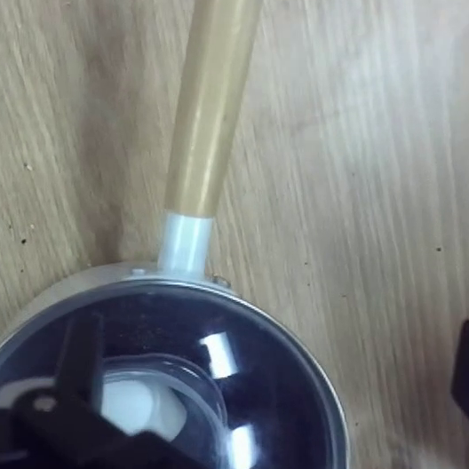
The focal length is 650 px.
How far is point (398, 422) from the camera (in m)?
0.367
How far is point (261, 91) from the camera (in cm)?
33.6
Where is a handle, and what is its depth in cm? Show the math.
Pixel: (216, 85)
Edges: (179, 98), (239, 109)
Size in pixels = √((239 − 179)² + (109 − 98)²) = 61 px
Physical size ≈ 2.4 cm
Distance from the camera = focal length × physical size ÷ size in pixels = 650 × 2.4 ÷ 61 = 25.6 cm
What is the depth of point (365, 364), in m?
0.361
